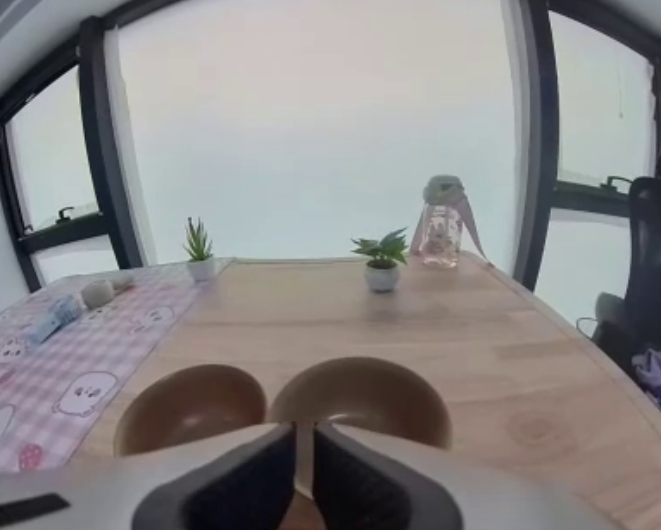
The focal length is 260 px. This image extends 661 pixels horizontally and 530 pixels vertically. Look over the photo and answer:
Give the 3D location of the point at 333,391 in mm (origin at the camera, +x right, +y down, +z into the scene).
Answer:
(4, 101, 193)

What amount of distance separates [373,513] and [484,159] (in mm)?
1086

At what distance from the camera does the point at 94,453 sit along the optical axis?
0.477ft

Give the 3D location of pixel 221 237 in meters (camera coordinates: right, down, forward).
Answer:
(-0.437, -0.118, 1.000)

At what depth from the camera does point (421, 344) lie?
300 millimetres

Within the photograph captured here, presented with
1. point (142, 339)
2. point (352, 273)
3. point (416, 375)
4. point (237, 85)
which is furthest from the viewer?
point (237, 85)

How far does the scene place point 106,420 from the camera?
182mm

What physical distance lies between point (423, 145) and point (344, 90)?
12.92 inches

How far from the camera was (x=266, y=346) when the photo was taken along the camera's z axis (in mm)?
311

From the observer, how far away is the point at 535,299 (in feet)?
1.260

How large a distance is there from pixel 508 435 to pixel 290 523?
0.185 meters

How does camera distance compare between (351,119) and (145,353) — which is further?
(351,119)

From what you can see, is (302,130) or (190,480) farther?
(302,130)

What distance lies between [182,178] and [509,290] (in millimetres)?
1110

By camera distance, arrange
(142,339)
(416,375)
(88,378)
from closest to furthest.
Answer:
(416,375) < (88,378) < (142,339)

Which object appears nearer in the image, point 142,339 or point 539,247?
point 142,339

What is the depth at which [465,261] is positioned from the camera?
1.851 feet

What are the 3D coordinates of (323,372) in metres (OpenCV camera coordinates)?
(-0.005, 0.084, 0.193)

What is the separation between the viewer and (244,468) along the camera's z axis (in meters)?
0.059

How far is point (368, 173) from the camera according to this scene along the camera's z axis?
0.904m

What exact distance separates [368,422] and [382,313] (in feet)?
0.658

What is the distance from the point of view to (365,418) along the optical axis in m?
0.190

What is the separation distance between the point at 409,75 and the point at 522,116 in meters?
0.441
